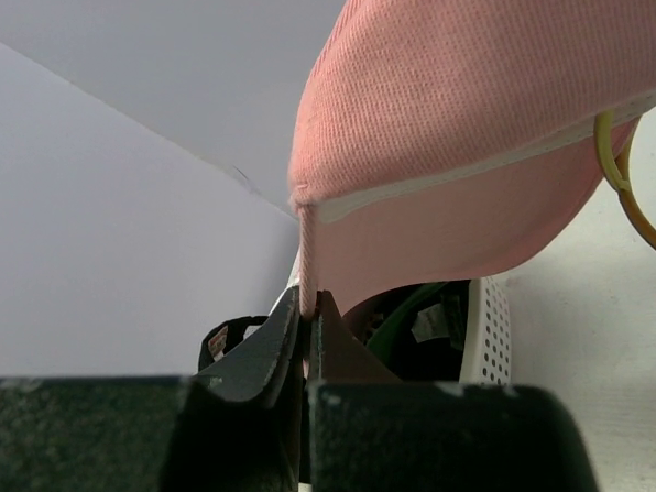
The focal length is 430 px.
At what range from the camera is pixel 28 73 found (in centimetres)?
69.5

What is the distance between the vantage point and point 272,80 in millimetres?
635

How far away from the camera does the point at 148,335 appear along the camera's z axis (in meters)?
0.699

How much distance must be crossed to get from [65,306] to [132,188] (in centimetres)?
22.3

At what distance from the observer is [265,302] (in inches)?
33.25

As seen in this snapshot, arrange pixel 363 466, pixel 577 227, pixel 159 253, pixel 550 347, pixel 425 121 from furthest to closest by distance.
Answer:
pixel 159 253 → pixel 577 227 → pixel 550 347 → pixel 425 121 → pixel 363 466

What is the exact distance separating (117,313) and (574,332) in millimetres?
629

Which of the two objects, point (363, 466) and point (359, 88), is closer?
point (363, 466)

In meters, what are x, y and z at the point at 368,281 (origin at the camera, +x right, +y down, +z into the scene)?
(0.016, 0.014, 0.178)

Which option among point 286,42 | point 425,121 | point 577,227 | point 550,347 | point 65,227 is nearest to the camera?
point 425,121

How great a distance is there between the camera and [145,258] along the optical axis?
73.0 centimetres

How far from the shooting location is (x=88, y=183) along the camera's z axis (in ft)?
2.315

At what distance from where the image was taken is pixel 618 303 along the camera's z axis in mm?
324

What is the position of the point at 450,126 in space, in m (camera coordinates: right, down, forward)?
(0.029, -0.029, 0.104)

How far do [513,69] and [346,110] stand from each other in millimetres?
40

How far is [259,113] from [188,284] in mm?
318

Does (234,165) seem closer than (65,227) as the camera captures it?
No

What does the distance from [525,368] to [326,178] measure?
32.2 centimetres

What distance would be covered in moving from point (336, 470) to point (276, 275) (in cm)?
85.4

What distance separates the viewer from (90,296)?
26.11 inches

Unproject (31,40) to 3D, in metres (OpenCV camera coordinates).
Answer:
(-0.466, -0.323, 0.675)

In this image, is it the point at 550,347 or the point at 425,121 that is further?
the point at 550,347

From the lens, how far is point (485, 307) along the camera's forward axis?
344 millimetres
